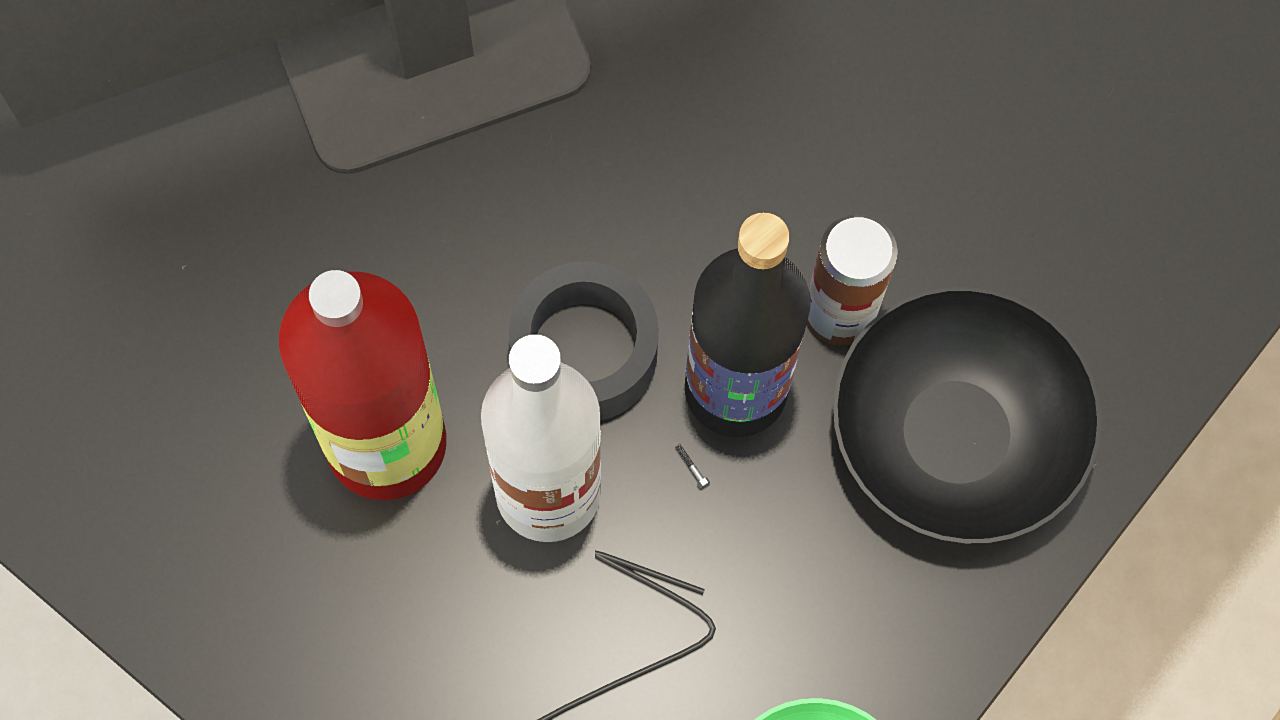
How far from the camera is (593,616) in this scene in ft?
5.027

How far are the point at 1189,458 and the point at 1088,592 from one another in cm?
20.5

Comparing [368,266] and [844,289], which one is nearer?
[844,289]

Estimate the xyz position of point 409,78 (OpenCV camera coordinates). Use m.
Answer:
(-0.175, -0.214, 1.651)

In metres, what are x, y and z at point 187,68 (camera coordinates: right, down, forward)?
(-0.326, -0.210, 1.562)

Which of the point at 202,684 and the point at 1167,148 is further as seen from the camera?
the point at 1167,148

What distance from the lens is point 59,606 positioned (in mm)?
1529

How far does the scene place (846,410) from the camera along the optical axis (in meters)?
1.547

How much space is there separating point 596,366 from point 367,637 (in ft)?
0.843

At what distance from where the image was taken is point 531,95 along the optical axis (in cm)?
164.8

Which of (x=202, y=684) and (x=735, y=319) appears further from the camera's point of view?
(x=202, y=684)

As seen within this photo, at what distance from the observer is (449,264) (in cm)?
161.4

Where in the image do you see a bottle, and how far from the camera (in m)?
[746, 331], 1.382 m

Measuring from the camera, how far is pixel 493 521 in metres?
1.553

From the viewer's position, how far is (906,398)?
1.581 metres

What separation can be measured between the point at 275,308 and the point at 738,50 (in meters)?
0.406

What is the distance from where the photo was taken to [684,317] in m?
1.604

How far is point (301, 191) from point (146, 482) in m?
0.248
